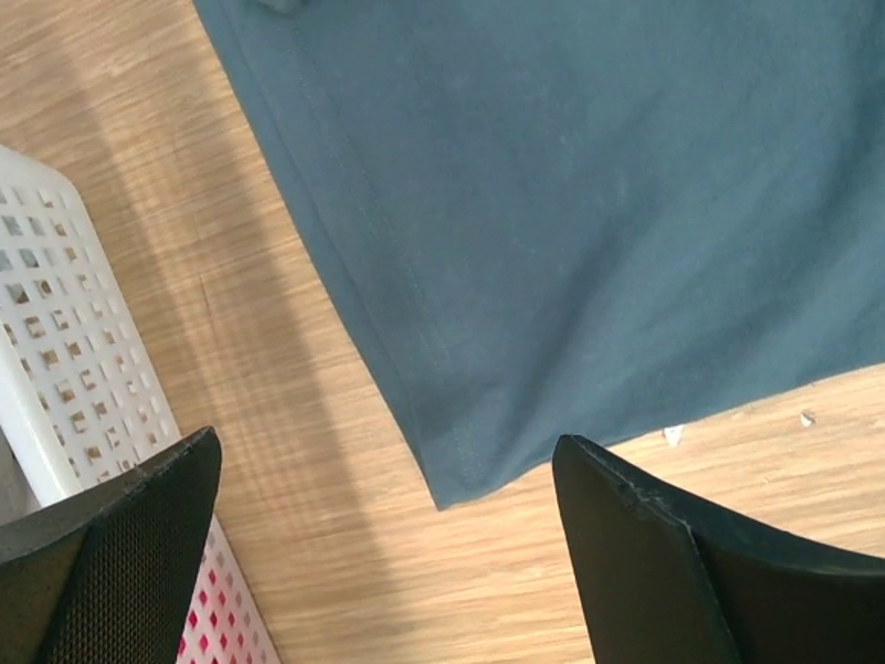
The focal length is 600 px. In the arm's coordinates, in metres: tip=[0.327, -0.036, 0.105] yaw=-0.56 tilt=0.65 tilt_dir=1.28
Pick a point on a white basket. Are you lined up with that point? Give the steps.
White basket: pixel (32, 306)
Where the gripper would land, going straight down: (439, 359)
Gap right in the image: about -0.114 m
Gap up in the image: about 0.029 m
Image right, in the arm's axes = (cos(yaw), sin(yaw)) = (cos(-0.56), sin(-0.56)) = (0.847, -0.531)
Image up, in the arm's axes = (-sin(yaw), cos(yaw)) = (0.531, 0.847)
Move = gap right * image right + gap up * image up = -0.114 * (0.847, -0.531) + 0.029 * (0.531, 0.847) = (-0.081, 0.085) m
Target = tip + move = (0.327, -0.036) + (-0.081, 0.085) = (0.246, 0.049) m
Distance to move = sqrt((-0.081)^2 + 0.085^2) = 0.117 m
Lined up (within 0.02 m)? 0.117 >= 0.02, so no
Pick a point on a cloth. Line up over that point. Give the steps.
Cloth: pixel (598, 220)
Where the gripper would land, going straight down: (439, 359)
Gap right in the image: about 0.056 m
Gap up in the image: about 0.054 m
Image right, in the arm's axes = (cos(yaw), sin(yaw)) = (cos(-0.56), sin(-0.56)) = (0.847, -0.531)
Image up, in the arm's axes = (-sin(yaw), cos(yaw)) = (0.531, 0.847)
Move = gap right * image right + gap up * image up = 0.056 * (0.847, -0.531) + 0.054 * (0.531, 0.847) = (0.076, 0.016) m
Target = tip + move = (0.327, -0.036) + (0.076, 0.016) = (0.403, -0.020) m
Distance to move = sqrt(0.076^2 + 0.016^2) = 0.078 m
Already lined up (within 0.02 m)? 0.078 >= 0.02, so no
